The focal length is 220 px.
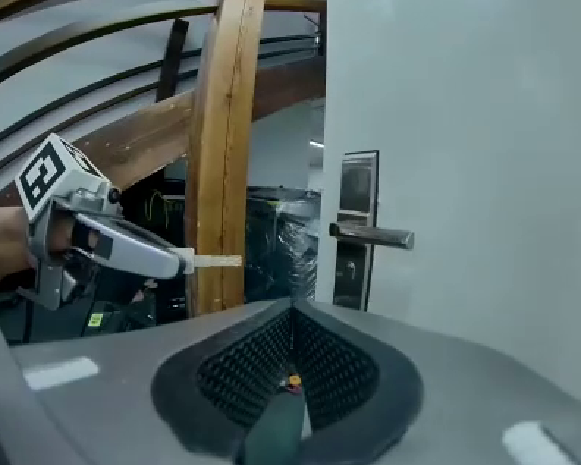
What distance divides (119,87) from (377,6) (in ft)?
6.825

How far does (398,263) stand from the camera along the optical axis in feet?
1.047

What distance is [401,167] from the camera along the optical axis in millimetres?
295

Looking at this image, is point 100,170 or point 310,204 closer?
point 100,170

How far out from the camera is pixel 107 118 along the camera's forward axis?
1370 millimetres

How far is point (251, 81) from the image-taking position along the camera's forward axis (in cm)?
59.4

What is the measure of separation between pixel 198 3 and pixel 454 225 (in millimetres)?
914

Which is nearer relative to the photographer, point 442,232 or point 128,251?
point 128,251

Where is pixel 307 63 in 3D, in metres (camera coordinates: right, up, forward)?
(0.081, 0.859, 0.928)

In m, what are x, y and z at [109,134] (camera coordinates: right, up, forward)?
(-0.528, 0.258, 0.496)

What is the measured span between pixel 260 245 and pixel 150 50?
6.625 ft

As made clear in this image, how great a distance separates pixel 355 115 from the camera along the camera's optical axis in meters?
0.347

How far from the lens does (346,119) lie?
14.33 inches

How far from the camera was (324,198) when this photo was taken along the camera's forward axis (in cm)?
43.1

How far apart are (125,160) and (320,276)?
2.051 ft

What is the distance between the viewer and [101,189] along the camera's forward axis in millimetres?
200

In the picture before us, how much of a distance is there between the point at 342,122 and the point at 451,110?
0.650 feet

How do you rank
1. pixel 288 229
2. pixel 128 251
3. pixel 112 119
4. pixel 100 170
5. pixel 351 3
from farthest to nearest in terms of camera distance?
pixel 112 119
pixel 288 229
pixel 100 170
pixel 351 3
pixel 128 251

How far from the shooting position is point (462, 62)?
0.616 ft

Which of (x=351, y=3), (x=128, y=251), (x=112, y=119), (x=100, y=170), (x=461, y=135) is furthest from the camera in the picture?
(x=112, y=119)

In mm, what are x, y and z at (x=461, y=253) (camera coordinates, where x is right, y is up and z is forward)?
(216, -34, 242)

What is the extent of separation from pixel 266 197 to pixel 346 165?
2.537 feet

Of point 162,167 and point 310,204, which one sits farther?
point 310,204
